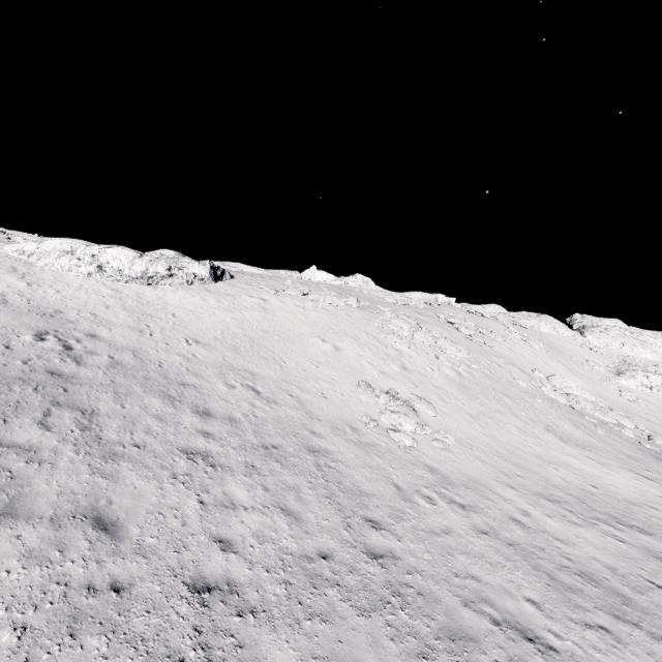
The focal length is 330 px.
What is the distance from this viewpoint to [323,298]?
30.4 m

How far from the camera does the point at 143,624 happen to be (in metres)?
5.31

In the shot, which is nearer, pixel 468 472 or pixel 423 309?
pixel 468 472

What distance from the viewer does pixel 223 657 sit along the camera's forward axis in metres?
5.23

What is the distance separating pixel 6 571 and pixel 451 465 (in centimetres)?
1324

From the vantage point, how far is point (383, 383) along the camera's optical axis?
19281 millimetres

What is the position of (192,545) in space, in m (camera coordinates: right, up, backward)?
(-2.89, -4.50, -6.93)

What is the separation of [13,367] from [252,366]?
29.0 ft

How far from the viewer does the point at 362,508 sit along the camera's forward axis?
971cm

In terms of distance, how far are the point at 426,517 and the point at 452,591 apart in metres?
2.39

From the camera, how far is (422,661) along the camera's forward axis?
6.04 metres

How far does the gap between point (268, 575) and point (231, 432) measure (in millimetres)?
5176

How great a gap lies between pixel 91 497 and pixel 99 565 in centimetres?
176

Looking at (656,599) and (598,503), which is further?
(598,503)

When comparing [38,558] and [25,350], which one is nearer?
[38,558]

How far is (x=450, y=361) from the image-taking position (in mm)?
25203

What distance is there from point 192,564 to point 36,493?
3.59 m

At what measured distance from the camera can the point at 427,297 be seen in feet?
172

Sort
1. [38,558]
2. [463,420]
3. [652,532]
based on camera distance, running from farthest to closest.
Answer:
[463,420], [652,532], [38,558]

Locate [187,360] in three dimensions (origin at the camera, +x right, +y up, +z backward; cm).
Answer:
(-669, -138, -1546)

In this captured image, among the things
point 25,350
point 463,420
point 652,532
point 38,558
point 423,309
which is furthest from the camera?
point 423,309

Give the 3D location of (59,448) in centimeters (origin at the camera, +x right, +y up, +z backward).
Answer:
(-674, -291, -821)

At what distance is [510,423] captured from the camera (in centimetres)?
1941
